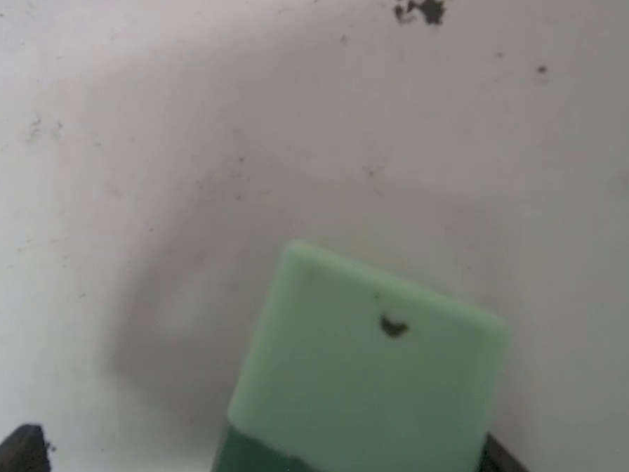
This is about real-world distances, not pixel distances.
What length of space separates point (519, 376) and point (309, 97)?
0.231 feet

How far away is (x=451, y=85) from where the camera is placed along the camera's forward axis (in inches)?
4.22

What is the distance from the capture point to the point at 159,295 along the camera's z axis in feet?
0.37

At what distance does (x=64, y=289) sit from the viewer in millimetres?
112

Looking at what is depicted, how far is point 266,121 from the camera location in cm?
10.9

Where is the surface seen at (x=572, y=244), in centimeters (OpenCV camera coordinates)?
(5.2, 0.1, 10.6)

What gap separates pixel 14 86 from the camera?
4.40 inches

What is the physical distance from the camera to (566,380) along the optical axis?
4.21 inches

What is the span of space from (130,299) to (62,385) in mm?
26

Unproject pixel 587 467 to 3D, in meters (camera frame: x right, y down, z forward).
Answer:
(0.052, 0.041, 0.107)

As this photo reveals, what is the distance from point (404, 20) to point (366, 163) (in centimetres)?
3.2

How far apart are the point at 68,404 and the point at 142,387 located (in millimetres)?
20

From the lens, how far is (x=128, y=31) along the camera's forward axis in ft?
0.36

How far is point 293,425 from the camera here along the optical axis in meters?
0.09

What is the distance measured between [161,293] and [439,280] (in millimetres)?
63

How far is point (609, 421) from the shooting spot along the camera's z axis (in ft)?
0.35

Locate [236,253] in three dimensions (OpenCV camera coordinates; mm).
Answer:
(-19, 4, 110)
